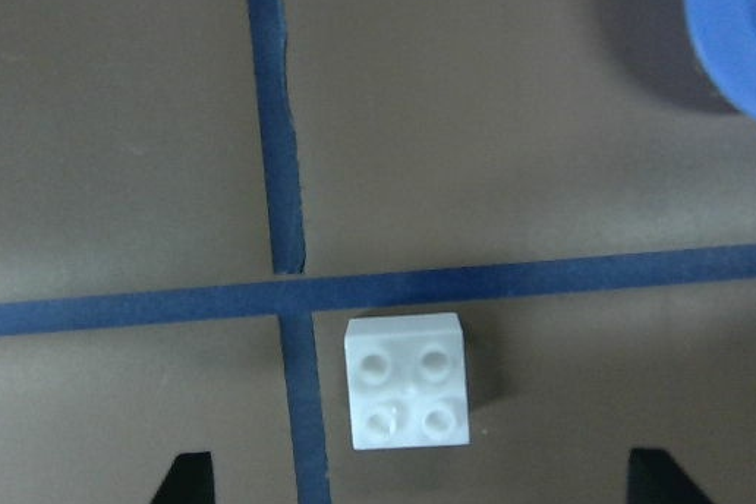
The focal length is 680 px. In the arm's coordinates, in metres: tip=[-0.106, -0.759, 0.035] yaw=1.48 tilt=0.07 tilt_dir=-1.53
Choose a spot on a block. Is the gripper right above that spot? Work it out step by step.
Block: at (405, 361)
Where the gripper would land: (423, 422)
Error right in the image ≈ -0.005 m
Error up in the image ≈ 0.017 m
Image right, in the arm's axes = (cos(yaw), sin(yaw)) = (cos(1.48), sin(1.48)) = (0.091, 0.996)
Image up, in the arm's axes = (-sin(yaw), cos(yaw)) = (-0.996, 0.091)
Move = error right · image right + error up · image up = -0.005 · (0.091, 0.996) + 0.017 · (-0.996, 0.091) = (-0.017, -0.003) m
Goal = tip + move = (-0.106, -0.759) + (-0.017, -0.003) = (-0.123, -0.762) m
Distance to move = √((-0.017)² + (-0.003)²) = 0.017 m
Lined up (within 0.02 m)? 0.017 < 0.02, so yes
